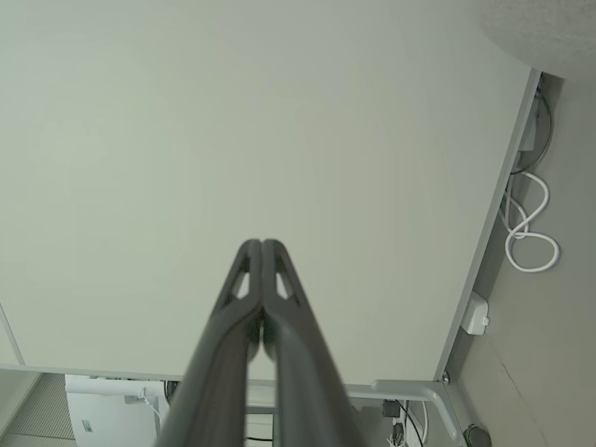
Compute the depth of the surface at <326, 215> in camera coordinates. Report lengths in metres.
0.800 m
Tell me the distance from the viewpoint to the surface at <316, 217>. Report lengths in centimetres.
80.0 cm
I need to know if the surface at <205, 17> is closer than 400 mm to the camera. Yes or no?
no
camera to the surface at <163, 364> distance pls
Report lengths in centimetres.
98.7 cm
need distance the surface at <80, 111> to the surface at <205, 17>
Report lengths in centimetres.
29.4 cm
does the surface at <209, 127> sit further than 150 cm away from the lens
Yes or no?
no
